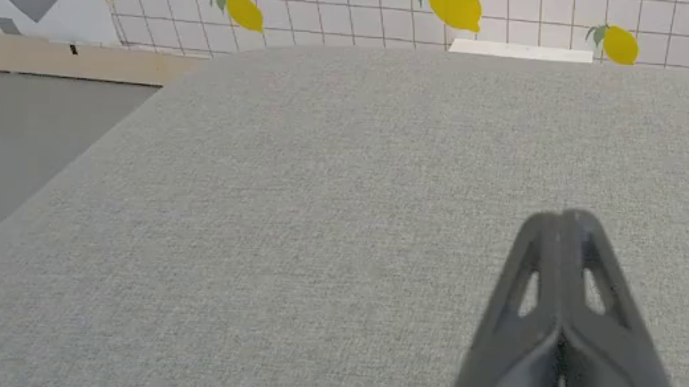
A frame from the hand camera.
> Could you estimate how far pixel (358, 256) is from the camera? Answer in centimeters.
30.9 centimeters
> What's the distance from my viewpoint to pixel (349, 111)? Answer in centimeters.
42.2 centimeters
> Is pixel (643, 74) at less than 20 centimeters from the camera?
No
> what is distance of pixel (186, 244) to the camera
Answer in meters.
0.343 meters
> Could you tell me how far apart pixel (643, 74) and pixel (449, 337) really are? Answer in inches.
10.9 inches
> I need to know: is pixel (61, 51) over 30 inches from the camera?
Yes
